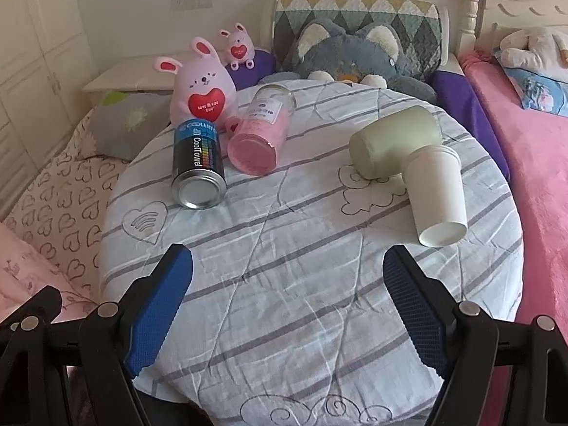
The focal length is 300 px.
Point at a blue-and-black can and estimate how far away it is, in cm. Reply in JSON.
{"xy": [198, 186], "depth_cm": 32.5}
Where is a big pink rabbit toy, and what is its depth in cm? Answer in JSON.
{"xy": [204, 89], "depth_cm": 42.4}
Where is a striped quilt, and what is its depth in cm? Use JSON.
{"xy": [287, 341], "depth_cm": 22.8}
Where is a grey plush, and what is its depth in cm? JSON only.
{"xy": [350, 56], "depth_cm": 95.5}
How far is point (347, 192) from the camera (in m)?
0.36
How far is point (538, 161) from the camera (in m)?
0.57
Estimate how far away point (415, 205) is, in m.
0.29
